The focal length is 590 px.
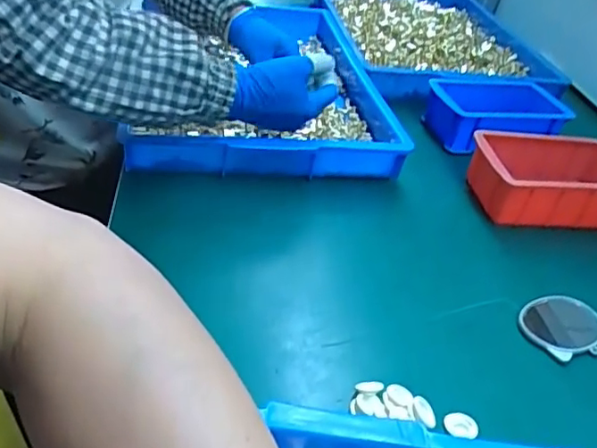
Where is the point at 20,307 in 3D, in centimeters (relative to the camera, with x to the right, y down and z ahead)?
(-9.1, 2.7, 18.8)

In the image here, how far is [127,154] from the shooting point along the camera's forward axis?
55.4 cm

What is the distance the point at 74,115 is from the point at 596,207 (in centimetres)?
52.5

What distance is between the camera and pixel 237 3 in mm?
757

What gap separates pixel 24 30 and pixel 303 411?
31.4 cm

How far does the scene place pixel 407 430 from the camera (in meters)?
0.326

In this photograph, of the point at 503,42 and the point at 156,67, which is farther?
the point at 503,42

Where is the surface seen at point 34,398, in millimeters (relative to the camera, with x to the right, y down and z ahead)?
(-88, 58, 193)

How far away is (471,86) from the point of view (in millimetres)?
773

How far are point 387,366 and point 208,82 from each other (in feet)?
0.894

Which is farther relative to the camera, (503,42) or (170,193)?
(503,42)

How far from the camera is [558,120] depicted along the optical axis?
2.272 feet

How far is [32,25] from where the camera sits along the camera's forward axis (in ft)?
1.352

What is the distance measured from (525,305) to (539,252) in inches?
3.54

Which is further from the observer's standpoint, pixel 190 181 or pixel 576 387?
pixel 190 181

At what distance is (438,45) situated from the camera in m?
0.866

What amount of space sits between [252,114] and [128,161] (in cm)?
12.7

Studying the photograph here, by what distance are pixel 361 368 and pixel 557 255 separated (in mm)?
243

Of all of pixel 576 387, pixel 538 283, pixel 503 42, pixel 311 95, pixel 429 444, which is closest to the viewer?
pixel 429 444

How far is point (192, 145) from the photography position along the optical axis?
0.566m

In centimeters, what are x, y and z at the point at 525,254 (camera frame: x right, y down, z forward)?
(20.3, 2.8, 54.8)

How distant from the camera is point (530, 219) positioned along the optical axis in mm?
578

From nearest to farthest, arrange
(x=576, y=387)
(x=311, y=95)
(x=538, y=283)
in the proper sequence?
1. (x=576, y=387)
2. (x=538, y=283)
3. (x=311, y=95)
